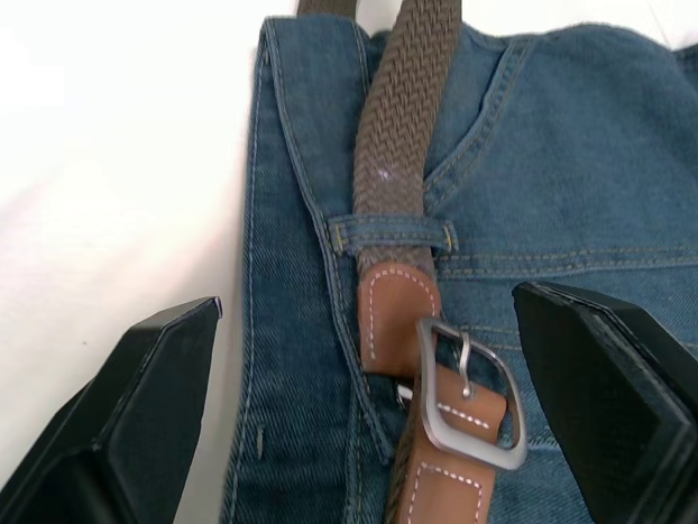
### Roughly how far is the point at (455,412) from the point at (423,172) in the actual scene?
About 99 millimeters

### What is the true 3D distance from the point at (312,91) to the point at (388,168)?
About 48 millimeters

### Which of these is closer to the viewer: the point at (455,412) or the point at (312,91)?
The point at (455,412)

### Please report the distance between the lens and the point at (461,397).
About 115 millimeters

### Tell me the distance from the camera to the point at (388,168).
About 164 millimeters

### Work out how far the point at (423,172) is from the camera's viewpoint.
About 179 millimeters

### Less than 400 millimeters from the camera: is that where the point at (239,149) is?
Yep

